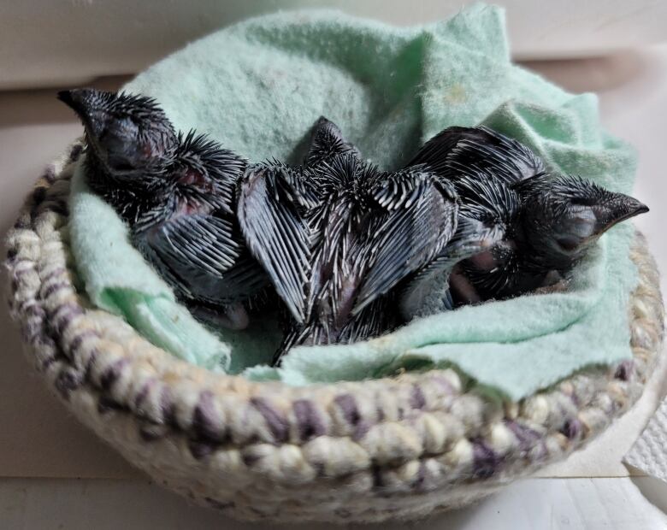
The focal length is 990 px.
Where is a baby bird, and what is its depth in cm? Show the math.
Position in the image: (518, 213)
Edge pixels: (422, 148), (583, 256)
Span in pixels = sqrt((583 - 422)**2 + (256 - 148)**2) = 194 px
True span ~ 4.1 cm
Depth = focal length * true span / span in pixels = 990 * 4.1 / 194 = 20.9 cm
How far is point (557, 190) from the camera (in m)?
0.204
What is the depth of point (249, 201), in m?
0.199
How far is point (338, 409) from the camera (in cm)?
16.8
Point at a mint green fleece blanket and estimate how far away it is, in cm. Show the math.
Position in the image: (387, 128)
Edge pixels: (79, 175), (627, 244)
Span in pixels = sqrt((627 - 79)**2 + (244 - 175)**2) = 552 px
True span ~ 12.9 cm
Depth = focal length * true span / span in pixels = 990 * 12.9 / 552 = 23.1 cm
